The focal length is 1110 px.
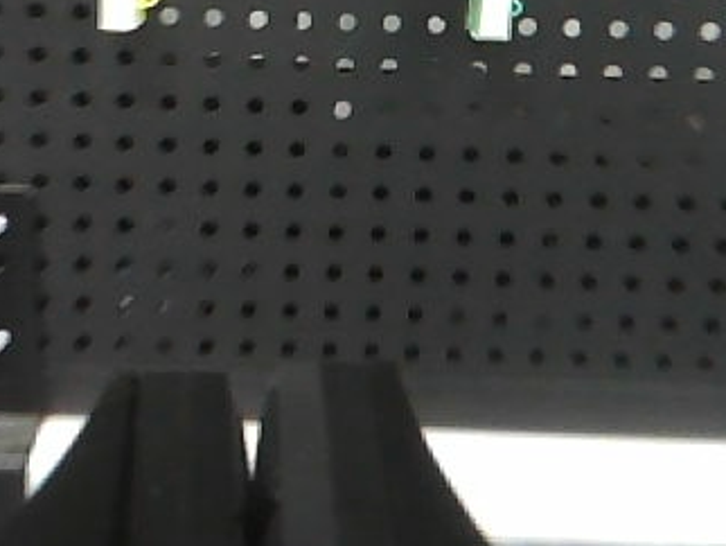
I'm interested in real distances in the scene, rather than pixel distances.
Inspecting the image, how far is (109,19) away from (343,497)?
0.31 meters

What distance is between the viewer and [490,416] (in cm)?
45.4

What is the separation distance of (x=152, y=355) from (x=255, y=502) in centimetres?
34.5

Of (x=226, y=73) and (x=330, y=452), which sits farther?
(x=226, y=73)

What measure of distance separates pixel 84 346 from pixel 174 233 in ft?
0.20

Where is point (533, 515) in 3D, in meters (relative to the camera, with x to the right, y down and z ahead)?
(0.062, 0.089, 0.435)

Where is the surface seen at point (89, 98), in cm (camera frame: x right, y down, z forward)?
(-10.2, -6.5, 40.4)

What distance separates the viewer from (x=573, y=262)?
0.43 metres

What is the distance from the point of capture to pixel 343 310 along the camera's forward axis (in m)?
0.43

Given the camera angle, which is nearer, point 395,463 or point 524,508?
point 395,463

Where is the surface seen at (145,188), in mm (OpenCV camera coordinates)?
(-81, -31, 412)

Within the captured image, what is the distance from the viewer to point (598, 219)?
0.43 meters

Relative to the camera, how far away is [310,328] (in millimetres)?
435

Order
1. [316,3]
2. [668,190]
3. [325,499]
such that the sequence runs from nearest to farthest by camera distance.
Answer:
[325,499] < [316,3] < [668,190]

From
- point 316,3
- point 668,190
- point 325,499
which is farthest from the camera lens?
point 668,190

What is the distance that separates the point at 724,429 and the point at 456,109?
0.552 ft

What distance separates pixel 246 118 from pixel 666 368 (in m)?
0.19

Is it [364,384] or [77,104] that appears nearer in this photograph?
[364,384]

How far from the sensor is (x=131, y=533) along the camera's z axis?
0.287 feet

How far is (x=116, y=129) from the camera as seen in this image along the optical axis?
0.40 metres

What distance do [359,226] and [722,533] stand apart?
17.4 cm

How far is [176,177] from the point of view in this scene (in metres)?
0.41

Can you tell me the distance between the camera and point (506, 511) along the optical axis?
0.43 m
